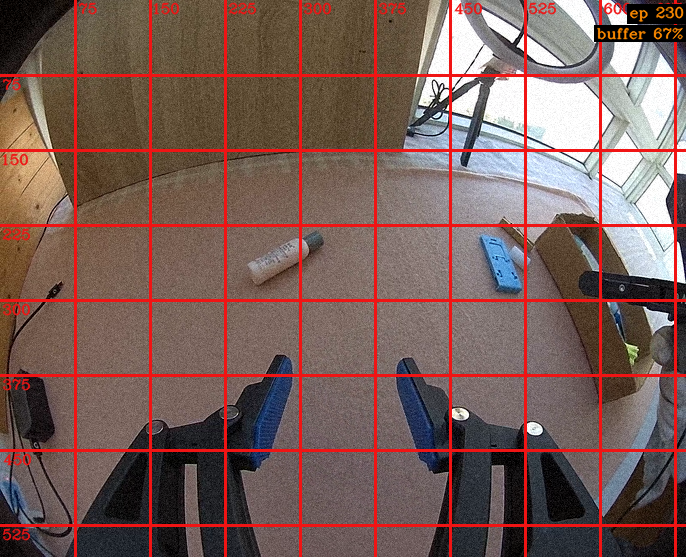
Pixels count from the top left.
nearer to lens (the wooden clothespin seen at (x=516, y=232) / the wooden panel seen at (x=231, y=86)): the wooden panel
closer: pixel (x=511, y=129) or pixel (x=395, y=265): pixel (x=395, y=265)
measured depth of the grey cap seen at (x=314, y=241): 23.2 cm
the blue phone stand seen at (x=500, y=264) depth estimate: 26.2 cm
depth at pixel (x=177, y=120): 23.2 cm
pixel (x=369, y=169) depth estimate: 31.6 cm
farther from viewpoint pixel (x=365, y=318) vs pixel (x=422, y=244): pixel (x=422, y=244)
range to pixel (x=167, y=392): 16.2 cm
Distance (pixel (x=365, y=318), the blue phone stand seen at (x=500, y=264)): 17.4 cm
